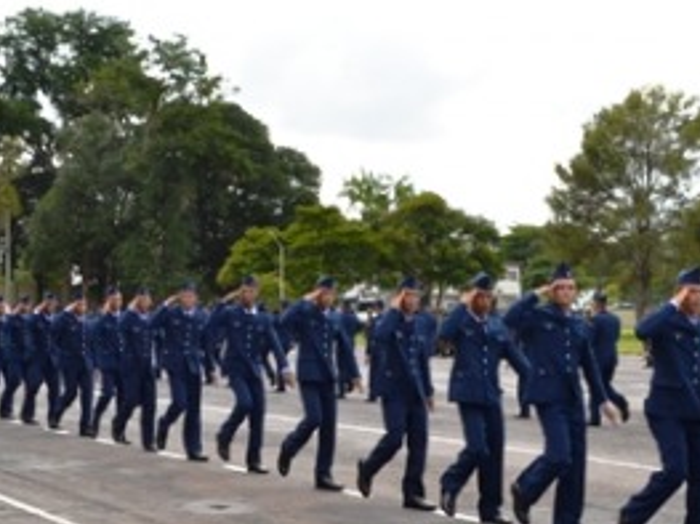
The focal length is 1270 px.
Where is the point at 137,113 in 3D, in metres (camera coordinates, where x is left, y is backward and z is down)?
(11.46, -68.05, -8.02)

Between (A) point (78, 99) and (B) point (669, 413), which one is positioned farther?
(A) point (78, 99)

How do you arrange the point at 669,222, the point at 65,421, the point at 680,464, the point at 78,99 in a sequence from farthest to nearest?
1. the point at 78,99
2. the point at 669,222
3. the point at 65,421
4. the point at 680,464

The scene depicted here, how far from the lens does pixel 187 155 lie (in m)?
64.2

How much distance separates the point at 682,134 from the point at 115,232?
93.9ft

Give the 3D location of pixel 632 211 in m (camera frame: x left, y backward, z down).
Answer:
(-13.10, -60.90, -2.34)

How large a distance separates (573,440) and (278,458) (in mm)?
5250

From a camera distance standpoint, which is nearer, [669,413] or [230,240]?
[669,413]

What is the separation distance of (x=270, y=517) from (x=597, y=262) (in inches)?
2097

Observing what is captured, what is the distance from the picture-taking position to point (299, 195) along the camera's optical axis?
7100 cm

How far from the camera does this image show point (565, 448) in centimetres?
956

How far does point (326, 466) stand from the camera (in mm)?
12262

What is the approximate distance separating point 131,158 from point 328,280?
174 feet

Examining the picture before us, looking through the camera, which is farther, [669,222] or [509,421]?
[669,222]

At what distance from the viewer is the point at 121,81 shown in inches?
2671

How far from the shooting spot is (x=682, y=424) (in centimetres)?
888

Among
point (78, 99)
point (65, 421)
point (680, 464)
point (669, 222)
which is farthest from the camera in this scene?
point (78, 99)

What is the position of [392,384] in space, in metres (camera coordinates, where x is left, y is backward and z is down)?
(-0.38, -11.51, 1.10)

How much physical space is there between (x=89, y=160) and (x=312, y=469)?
178 ft

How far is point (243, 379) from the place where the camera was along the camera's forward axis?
14095mm

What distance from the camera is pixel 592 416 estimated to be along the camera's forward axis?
65.0 feet

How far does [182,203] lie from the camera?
212 feet

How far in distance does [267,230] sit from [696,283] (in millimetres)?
55320
